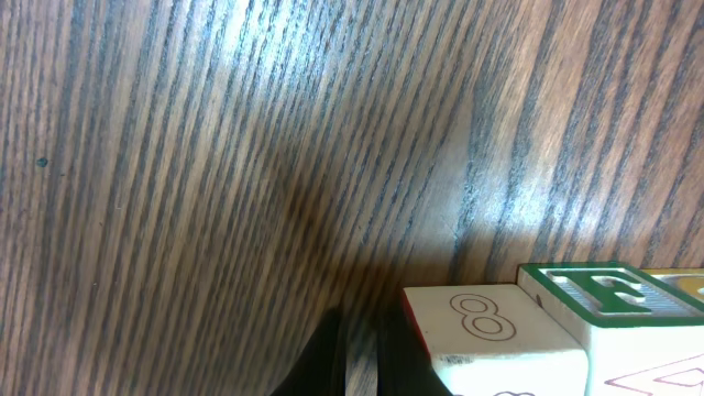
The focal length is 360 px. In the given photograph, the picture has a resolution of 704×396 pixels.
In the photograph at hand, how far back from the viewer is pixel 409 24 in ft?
0.261

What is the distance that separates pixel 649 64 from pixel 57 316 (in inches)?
6.31

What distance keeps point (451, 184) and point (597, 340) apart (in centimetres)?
4.3

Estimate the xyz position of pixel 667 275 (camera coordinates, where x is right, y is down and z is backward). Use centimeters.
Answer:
(8.1, 2.0, -9.1)

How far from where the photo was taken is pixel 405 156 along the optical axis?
8.6 cm

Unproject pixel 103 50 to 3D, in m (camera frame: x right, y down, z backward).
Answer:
(-0.055, -0.033, -0.078)

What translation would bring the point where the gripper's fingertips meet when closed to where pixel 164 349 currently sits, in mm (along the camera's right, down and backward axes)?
(-50, 7, -1)

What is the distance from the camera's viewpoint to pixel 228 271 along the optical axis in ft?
0.300

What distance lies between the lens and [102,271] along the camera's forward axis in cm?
9.0

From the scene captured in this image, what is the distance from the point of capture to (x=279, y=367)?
9.9 cm

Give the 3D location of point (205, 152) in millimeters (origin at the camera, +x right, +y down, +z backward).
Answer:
(-35, -11, -84)

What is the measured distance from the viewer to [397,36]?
8.0 centimetres

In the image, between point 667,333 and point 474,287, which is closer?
point 667,333

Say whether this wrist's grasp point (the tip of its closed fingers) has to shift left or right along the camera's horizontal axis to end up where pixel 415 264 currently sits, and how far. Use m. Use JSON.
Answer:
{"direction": "right", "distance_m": 0.017}

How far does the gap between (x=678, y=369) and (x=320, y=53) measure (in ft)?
0.320

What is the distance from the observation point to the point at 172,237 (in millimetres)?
89

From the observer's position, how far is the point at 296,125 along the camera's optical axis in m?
0.084

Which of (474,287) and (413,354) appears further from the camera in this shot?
(474,287)

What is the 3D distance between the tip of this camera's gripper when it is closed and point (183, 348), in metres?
0.046

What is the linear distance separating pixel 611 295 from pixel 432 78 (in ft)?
0.203

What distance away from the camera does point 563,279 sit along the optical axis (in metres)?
0.085

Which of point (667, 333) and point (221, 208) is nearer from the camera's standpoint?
point (667, 333)

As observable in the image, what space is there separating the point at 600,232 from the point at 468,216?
3.6 centimetres

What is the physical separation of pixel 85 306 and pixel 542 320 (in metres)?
0.112
